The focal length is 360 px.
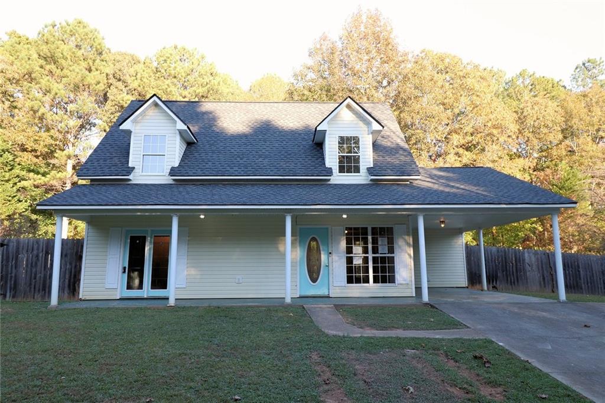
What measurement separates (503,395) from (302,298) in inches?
300

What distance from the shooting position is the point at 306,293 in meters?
11.7

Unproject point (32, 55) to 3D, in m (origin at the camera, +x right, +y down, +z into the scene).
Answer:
(-16.47, -8.89, 22.14)

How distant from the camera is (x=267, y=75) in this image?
3734 centimetres

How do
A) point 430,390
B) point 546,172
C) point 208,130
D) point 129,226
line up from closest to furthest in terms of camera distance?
point 430,390
point 129,226
point 208,130
point 546,172

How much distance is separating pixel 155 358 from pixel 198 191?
630 centimetres

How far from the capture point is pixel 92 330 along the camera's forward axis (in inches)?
278

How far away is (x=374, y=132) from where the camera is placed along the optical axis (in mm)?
12594

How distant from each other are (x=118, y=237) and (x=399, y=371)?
999 centimetres

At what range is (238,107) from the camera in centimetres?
1562

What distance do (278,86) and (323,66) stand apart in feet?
32.0

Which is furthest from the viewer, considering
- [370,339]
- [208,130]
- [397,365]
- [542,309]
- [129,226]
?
[208,130]

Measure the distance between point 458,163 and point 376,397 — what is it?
899 inches

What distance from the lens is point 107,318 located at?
8203 millimetres

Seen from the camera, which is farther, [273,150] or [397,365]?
[273,150]

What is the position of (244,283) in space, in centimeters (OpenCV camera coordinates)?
(-186, 264, 1170)

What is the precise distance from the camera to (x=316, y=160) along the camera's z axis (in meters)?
12.6

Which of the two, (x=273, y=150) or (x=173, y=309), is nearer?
(x=173, y=309)

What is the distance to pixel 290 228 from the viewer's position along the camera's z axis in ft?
35.6

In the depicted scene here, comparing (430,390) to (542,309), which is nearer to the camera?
(430,390)

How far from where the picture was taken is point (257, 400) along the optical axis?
13.0 ft

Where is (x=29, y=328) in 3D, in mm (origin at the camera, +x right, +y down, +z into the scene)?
(-5438, 2534, 7215)

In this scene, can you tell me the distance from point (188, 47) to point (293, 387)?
30026 millimetres
